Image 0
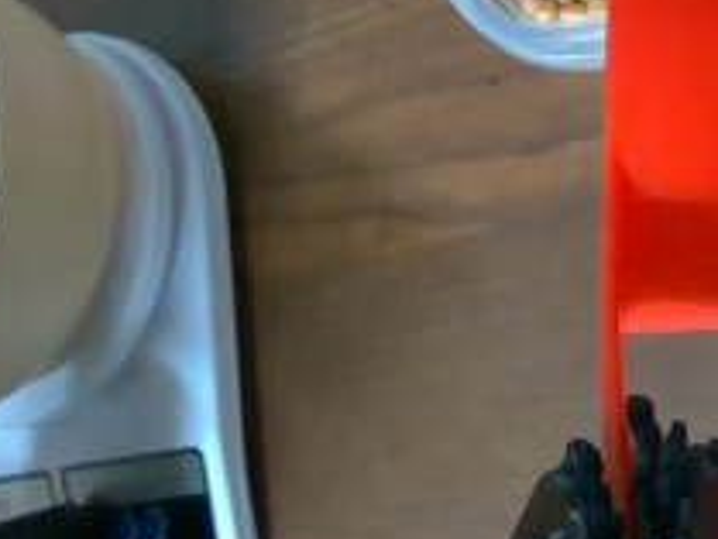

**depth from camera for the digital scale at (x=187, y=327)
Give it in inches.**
About 15.7 in

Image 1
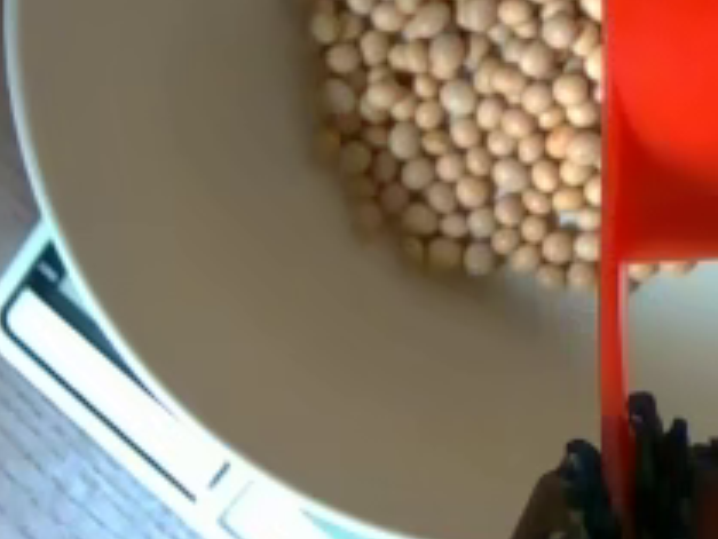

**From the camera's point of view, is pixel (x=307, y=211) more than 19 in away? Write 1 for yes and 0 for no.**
0

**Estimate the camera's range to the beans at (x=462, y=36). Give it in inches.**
About 8.8 in

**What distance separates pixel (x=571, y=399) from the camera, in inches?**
About 8.3 in

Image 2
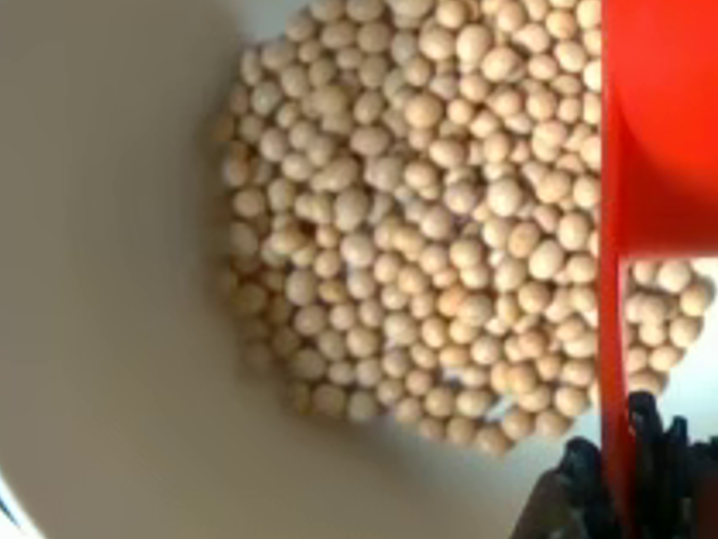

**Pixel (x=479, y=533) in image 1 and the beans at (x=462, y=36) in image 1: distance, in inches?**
About 3.9 in

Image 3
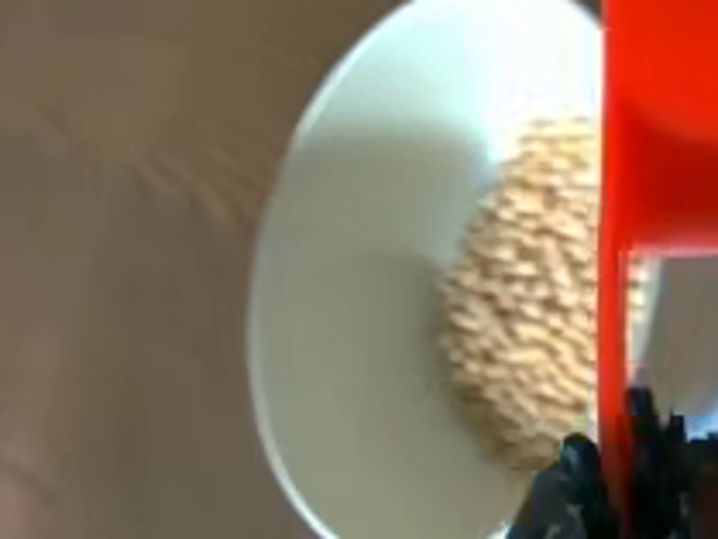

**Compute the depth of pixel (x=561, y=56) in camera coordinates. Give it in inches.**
About 12.7 in

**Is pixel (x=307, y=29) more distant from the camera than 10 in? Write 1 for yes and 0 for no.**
1

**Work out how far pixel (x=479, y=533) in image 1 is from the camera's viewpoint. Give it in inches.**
About 7.1 in

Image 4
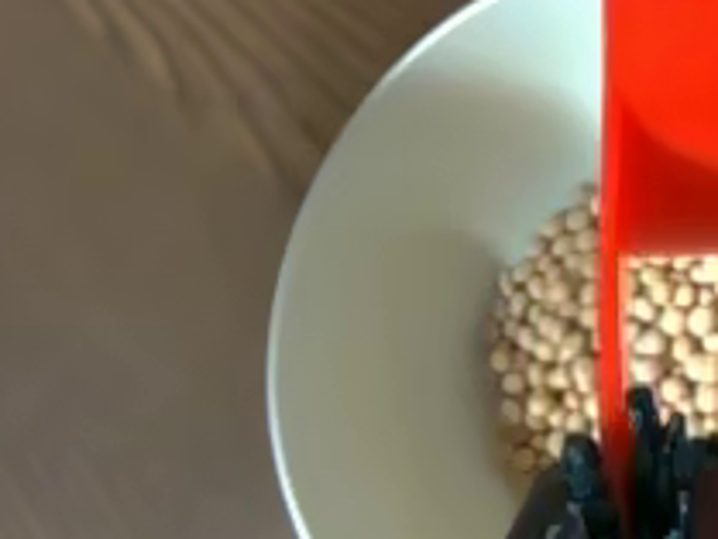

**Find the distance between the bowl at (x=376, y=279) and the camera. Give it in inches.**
About 11.8 in

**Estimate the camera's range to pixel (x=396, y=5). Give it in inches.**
About 16.9 in

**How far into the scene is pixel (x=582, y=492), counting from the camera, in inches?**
About 3.6 in

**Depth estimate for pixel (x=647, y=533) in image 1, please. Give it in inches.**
About 3.2 in

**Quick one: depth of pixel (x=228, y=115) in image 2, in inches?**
About 9.7 in

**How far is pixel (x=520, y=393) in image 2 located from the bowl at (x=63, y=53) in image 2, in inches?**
About 4.4 in

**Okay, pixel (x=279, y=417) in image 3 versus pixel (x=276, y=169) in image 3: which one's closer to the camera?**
Pixel (x=279, y=417) in image 3

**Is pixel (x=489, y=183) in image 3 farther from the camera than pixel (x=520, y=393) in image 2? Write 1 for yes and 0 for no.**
1

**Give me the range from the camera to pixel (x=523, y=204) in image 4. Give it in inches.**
About 12.3 in

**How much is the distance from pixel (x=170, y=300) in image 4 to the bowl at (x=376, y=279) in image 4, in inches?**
About 7.0 in

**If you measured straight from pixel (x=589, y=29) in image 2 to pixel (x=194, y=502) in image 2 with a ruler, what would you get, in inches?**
About 4.8 in

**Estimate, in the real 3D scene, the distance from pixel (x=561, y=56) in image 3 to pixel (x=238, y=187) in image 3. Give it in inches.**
About 12.3 in

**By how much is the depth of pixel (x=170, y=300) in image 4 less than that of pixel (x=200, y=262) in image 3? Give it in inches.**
6.5 in

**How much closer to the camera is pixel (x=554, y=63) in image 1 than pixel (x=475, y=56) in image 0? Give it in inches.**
5.8 in

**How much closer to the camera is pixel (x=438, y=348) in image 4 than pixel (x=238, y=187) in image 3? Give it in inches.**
11.8 in

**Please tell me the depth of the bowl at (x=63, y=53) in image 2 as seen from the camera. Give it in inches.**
About 8.3 in

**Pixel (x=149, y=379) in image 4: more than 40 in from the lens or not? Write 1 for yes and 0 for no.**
0

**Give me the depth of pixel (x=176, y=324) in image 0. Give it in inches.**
About 15.7 in

